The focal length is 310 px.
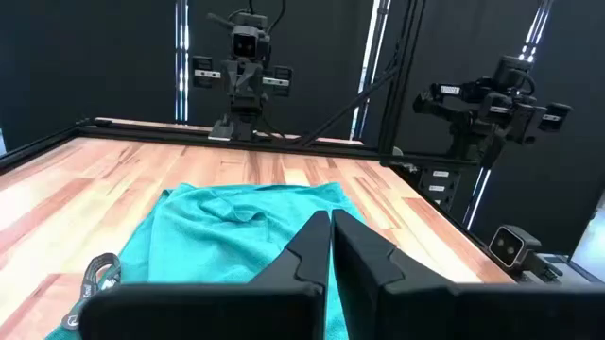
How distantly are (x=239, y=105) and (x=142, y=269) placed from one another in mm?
467

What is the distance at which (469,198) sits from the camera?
2.05 meters

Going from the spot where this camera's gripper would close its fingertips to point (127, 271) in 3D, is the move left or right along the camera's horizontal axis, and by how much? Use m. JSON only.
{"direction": "left", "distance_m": 0.201}

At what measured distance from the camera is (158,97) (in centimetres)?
154.5

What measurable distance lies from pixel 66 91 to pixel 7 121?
344mm

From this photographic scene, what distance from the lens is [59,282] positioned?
305 mm

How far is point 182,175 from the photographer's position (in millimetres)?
587

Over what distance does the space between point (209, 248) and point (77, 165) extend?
382 millimetres

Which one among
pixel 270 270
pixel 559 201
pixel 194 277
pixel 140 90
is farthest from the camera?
pixel 559 201

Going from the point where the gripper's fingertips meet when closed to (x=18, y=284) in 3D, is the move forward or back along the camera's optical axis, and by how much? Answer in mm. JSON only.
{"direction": "forward", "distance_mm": 187}

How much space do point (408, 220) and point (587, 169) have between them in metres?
2.29

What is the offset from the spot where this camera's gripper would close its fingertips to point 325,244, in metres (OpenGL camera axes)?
(-0.005, 0.001, 0.034)

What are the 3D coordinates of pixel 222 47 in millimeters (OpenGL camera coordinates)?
(-410, 622, -1514)

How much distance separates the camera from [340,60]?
1.53 meters

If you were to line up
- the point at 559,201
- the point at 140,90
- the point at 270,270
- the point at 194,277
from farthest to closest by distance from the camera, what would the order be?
the point at 559,201, the point at 140,90, the point at 194,277, the point at 270,270

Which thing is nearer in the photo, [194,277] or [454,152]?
[194,277]

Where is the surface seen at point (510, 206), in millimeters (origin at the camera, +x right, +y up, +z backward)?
(1428, -232, -2105)

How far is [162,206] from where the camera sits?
448 mm

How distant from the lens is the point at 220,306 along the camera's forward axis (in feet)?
0.11

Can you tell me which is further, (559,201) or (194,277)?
(559,201)

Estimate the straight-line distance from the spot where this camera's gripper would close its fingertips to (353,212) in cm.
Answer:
42.7

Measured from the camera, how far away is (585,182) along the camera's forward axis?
6.845ft

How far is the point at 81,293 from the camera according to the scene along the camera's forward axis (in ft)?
0.90

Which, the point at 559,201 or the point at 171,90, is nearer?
the point at 171,90

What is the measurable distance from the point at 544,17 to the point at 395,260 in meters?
2.18

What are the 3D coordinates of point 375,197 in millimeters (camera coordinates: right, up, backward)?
(139, -49, -601)

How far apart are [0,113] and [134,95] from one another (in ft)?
2.10
